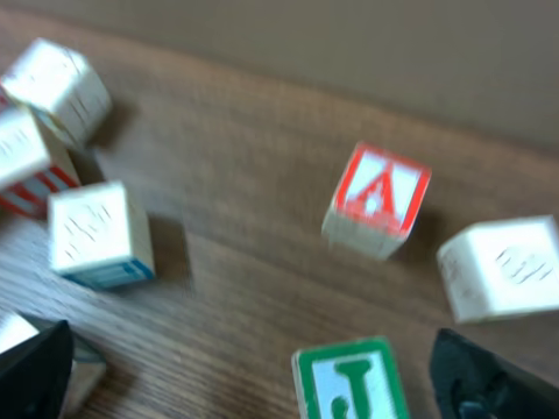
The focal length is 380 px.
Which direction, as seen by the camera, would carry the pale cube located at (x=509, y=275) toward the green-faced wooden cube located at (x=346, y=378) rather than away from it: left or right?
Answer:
left
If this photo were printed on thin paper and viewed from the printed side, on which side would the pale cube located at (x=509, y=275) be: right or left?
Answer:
right
